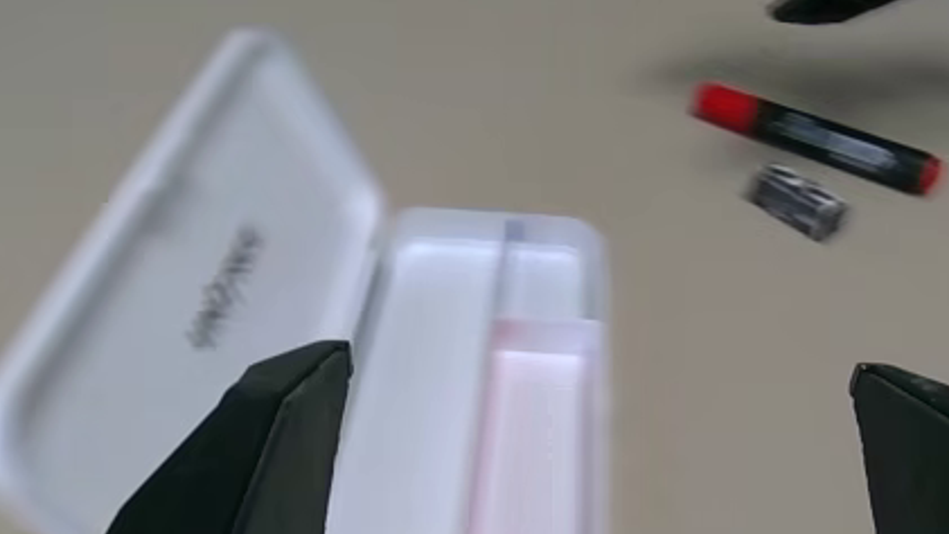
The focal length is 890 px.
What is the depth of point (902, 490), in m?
0.11
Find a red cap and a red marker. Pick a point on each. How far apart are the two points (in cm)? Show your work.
Red cap: pixel (717, 104), depth ≈ 44.5 cm
Red marker: pixel (848, 149), depth ≈ 42.0 cm
Gap in the image plane ≈ 6.4 cm
Depth gap = 44.5 − 42.0 = 2.5 cm
Total distance = √(gap in the image plane² + depth gap²) = √(6.4² + 2.5²) = 6.9 cm
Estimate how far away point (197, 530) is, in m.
0.08
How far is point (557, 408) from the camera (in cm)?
30.1
